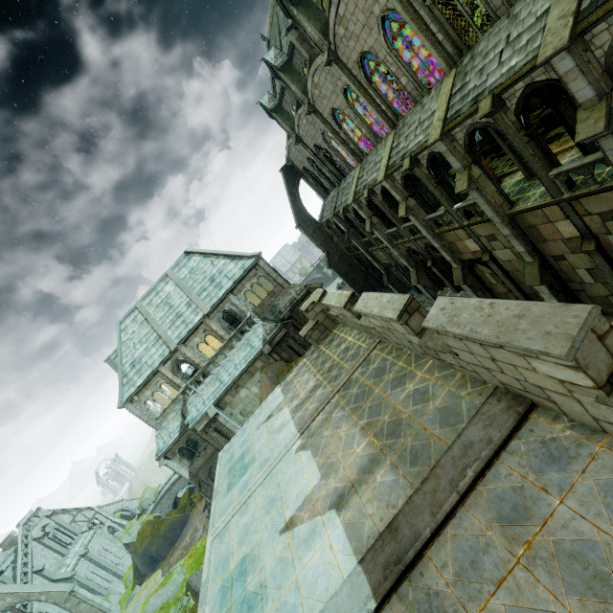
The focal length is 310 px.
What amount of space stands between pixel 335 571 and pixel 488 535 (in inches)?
114

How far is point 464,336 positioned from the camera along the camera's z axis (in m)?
4.76

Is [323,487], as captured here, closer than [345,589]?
No

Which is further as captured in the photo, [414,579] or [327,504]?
[327,504]

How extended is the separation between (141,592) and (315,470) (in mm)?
39437

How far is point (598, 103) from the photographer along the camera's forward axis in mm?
9789

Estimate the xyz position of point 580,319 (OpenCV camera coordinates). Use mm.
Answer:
(2969, 140, 3316)

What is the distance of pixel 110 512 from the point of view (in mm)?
52062

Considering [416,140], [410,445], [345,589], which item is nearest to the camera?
[345,589]

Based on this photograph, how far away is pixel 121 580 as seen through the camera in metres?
40.2

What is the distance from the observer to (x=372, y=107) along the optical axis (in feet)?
67.8

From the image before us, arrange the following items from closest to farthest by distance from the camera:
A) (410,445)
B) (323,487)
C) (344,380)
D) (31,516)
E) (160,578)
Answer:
1. (410,445)
2. (323,487)
3. (344,380)
4. (160,578)
5. (31,516)

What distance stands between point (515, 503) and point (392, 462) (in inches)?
94.1

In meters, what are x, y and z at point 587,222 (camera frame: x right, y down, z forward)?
(12.36, -3.68, 13.48)

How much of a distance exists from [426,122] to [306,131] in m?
15.9

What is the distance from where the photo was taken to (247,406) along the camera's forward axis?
27.1 meters

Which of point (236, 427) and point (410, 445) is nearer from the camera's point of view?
point (410, 445)

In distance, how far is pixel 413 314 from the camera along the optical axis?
6871 mm

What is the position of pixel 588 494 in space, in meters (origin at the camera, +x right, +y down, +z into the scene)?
(3.49, 2.33, 3.79)

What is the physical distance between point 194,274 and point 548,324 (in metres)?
30.7

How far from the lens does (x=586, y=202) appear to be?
12805 mm

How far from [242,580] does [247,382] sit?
19984 millimetres

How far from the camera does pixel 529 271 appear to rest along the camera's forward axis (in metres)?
17.2
